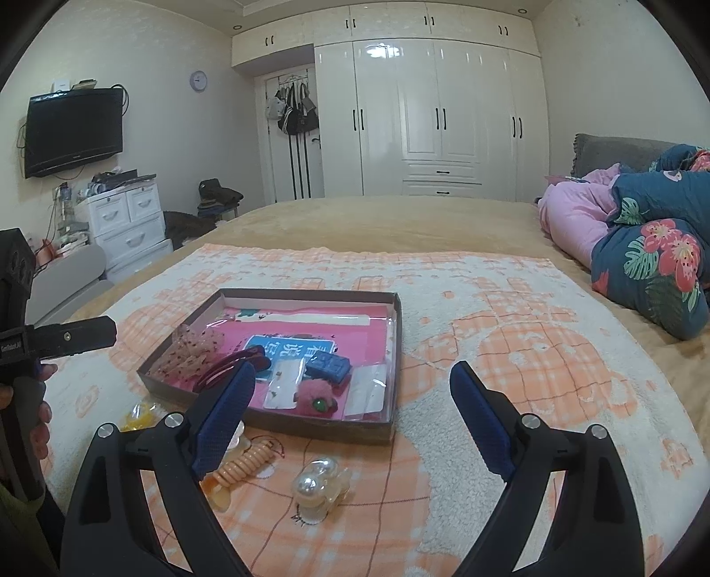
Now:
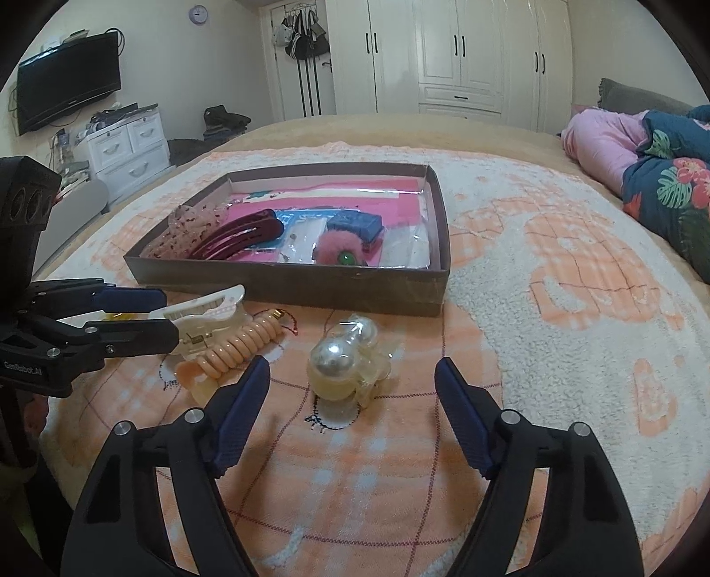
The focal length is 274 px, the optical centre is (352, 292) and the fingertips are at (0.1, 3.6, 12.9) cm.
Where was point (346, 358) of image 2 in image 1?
[315, 486]
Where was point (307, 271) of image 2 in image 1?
[289, 418]
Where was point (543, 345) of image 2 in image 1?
[469, 467]
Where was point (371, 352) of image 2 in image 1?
[333, 479]
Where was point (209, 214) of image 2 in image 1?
[208, 340]
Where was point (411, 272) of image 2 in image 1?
[365, 423]
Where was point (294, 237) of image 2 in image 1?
[280, 375]
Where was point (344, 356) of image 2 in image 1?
[314, 485]
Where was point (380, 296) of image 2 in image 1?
[343, 434]
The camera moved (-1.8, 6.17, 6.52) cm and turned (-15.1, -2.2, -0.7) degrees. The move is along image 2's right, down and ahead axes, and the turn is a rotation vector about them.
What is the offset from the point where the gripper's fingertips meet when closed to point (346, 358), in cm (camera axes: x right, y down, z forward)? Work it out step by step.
In image 1: (315, 486)
Lens distortion: too large to triangulate
Depth ≈ 12.3 cm
Right of the camera = (x - centre x) * depth / focal length = (346 - 352) * 12.3 / 274 = -0.3 cm
Down from the camera = (y - centre y) * depth / focal length = (358 - 292) * 12.3 / 274 = 3.0 cm
Offset = (right, down, depth) - fingertips = (-0.3, 3.0, 12.3) - (0.1, 3.6, 12.9) = (-0.4, -0.6, -0.6) cm
Between the fingers? yes
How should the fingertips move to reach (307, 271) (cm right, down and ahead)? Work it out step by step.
In image 1: (289, 418)
Lens distortion: too large to triangulate
Depth ≈ 16.9 cm
Right of the camera = (x - centre x) * depth / focal length = (307 - 352) * 16.9 / 274 = -2.8 cm
Down from the camera = (y - centre y) * depth / focal length = (271 - 292) * 16.9 / 274 = -1.3 cm
Offset = (right, down, depth) - fingertips = (-2.8, -1.3, 16.9) - (0.1, 3.6, 12.9) = (-2.9, -4.9, 4.0) cm
Between the fingers? no
